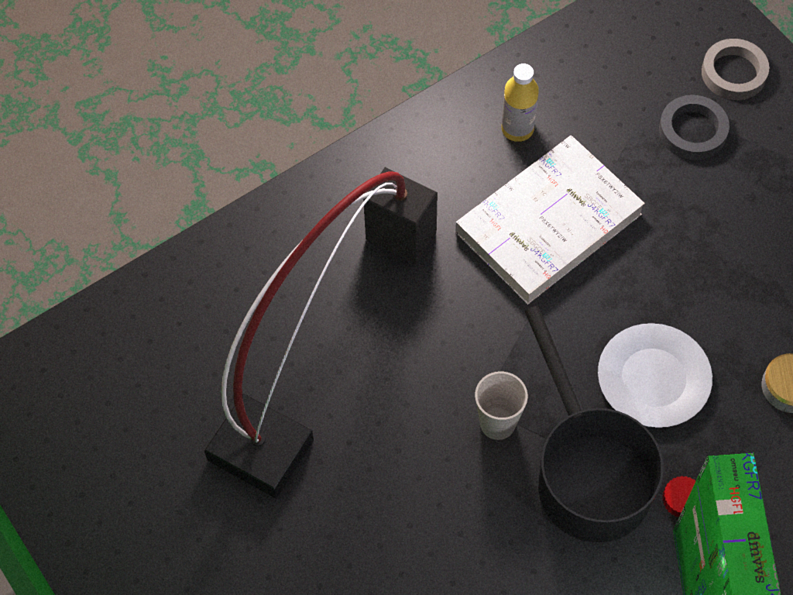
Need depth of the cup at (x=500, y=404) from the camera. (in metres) Somewhere near 2.28 metres.
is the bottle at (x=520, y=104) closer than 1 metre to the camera No.
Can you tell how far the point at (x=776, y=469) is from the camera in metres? 2.24 metres, roughly.
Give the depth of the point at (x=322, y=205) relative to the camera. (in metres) Its depth is about 2.46 metres.
